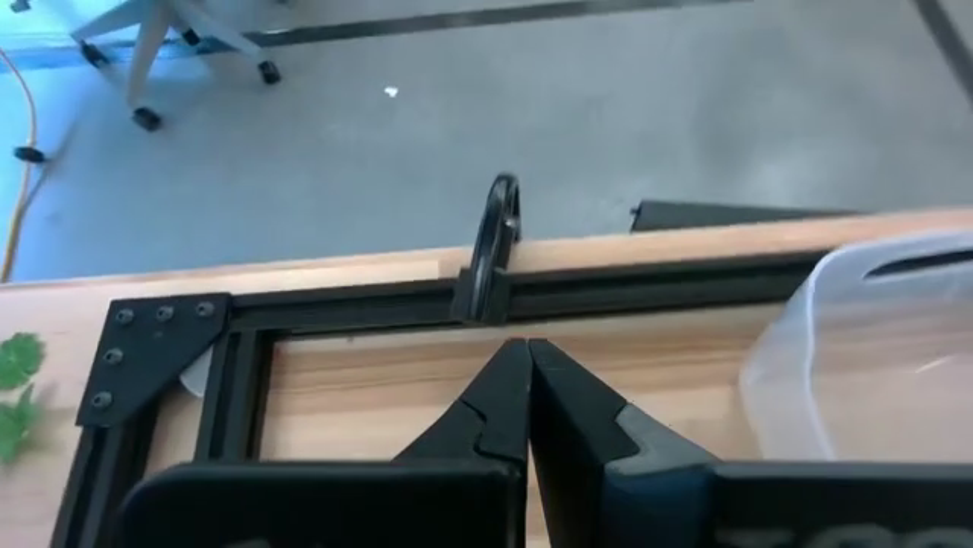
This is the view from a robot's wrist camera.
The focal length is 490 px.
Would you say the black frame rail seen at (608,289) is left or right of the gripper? Pretty sure it's right.
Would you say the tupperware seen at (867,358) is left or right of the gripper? Pretty sure it's right.
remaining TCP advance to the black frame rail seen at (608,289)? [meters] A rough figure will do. Approx. 0.12 m.
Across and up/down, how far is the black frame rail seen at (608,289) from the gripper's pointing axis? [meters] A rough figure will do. Move the gripper 0.05 m right and 0.03 m down.
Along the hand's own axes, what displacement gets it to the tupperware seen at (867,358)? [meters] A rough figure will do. In the end effector's frame, the offset from the fingertips to the tupperware seen at (867,358) is 0.16 m right, 0.06 m down and 0.10 m forward.
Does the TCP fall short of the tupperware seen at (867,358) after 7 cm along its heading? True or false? true
